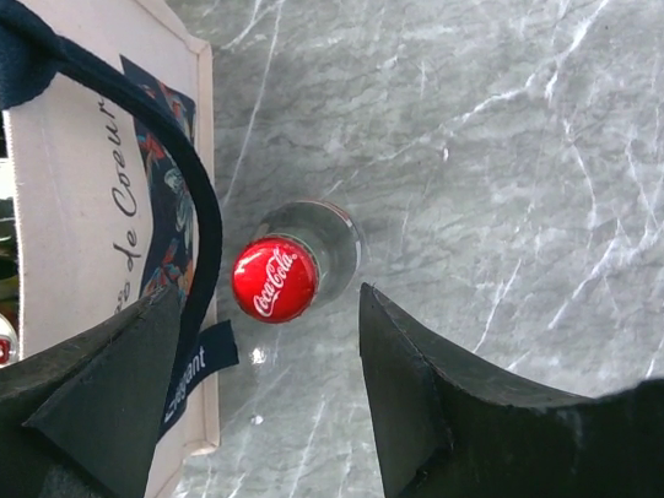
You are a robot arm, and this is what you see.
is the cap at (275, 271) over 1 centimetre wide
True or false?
True
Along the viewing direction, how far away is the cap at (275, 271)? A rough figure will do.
15 centimetres
